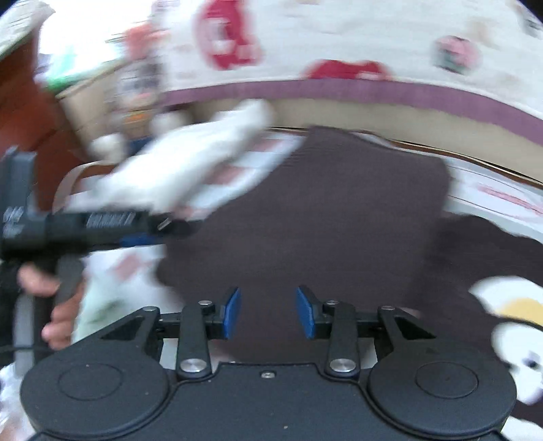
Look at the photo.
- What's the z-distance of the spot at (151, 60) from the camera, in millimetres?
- 614 mm
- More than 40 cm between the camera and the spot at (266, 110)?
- yes
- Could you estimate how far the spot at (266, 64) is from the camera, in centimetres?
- 48.6 cm
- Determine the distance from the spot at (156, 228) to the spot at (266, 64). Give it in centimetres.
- 50.2 cm
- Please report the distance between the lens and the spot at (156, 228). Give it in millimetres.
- 183 mm
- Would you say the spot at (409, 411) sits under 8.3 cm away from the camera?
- yes
